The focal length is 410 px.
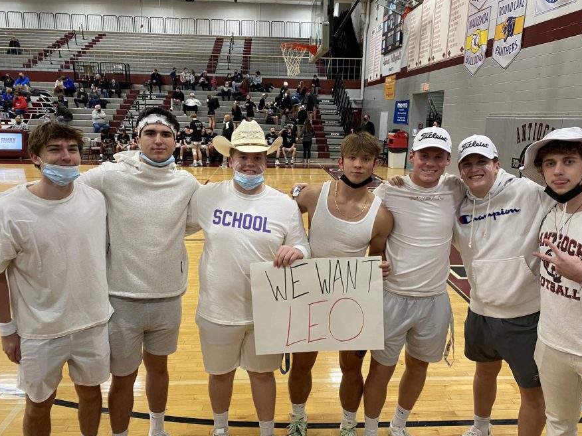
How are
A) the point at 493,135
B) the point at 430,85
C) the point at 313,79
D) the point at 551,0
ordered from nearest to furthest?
the point at 551,0
the point at 493,135
the point at 430,85
the point at 313,79

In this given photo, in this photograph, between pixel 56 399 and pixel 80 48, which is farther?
pixel 80 48

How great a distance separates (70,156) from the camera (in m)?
1.93

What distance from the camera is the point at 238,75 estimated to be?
68.2 ft

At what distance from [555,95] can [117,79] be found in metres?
19.7

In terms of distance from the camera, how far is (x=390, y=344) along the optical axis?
2.36 metres

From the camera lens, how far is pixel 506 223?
216cm

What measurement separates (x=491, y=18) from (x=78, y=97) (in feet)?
56.6

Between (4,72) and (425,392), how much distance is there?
24944mm

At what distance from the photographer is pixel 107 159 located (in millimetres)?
15045

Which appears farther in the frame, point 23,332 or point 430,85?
point 430,85

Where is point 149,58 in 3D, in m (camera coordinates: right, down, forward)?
(-8.31, -9.38, 24.15)

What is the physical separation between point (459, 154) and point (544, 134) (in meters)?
5.88

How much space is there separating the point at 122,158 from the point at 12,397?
2076 mm

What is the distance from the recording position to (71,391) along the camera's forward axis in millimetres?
3050

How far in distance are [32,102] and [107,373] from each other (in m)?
20.2

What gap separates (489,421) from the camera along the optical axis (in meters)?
2.72

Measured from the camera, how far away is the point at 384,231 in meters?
2.29

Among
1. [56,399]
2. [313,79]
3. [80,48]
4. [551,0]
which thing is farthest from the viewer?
[80,48]

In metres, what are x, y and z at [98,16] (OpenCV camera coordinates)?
(-12.67, -13.31, 27.07)

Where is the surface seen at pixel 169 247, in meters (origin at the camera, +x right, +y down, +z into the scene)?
(-0.66, 0.16, 2.22)

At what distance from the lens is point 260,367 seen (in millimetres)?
2296

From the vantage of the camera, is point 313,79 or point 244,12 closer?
point 313,79
